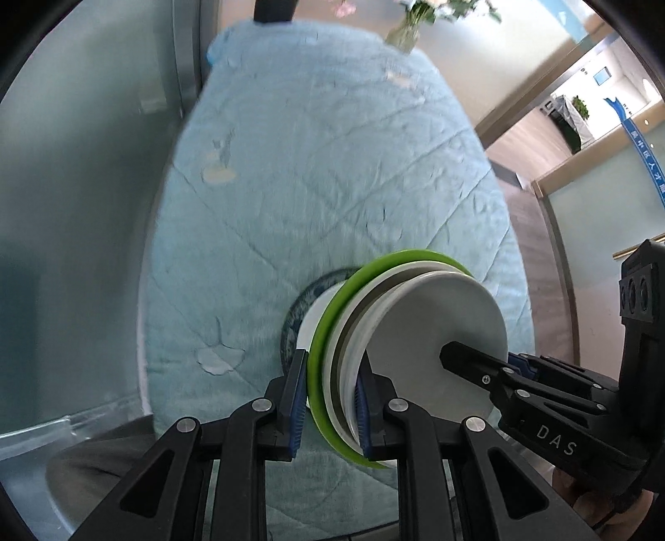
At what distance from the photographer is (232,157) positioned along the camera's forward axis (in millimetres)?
292

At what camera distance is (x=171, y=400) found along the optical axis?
208 mm

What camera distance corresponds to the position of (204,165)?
27.8cm

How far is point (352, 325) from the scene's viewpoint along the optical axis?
0.361 ft

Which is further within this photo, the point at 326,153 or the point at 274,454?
the point at 326,153

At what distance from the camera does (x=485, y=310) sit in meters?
0.14

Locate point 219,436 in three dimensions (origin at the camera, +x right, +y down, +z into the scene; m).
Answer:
(-0.036, 0.047, 0.065)

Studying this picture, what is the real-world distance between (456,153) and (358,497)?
0.61m

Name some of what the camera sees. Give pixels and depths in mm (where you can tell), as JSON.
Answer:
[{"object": "glass vase", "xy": [405, 35]}, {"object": "quilted blue cloth", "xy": [315, 175], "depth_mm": 319}, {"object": "green plate", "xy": [319, 341], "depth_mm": 111}]

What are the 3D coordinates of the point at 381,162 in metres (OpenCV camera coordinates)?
(0.076, -0.195, 0.357)

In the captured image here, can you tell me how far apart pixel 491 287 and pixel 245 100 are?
1.685ft

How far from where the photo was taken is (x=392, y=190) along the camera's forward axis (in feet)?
1.14

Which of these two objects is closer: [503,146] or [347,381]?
[347,381]

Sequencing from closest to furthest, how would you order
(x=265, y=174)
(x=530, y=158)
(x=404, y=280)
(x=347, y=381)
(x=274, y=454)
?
(x=274, y=454)
(x=347, y=381)
(x=404, y=280)
(x=265, y=174)
(x=530, y=158)

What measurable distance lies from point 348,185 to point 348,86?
265 millimetres

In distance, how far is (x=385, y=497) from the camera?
0.806 ft

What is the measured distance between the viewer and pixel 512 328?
1.179 feet

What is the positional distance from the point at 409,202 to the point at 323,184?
132mm
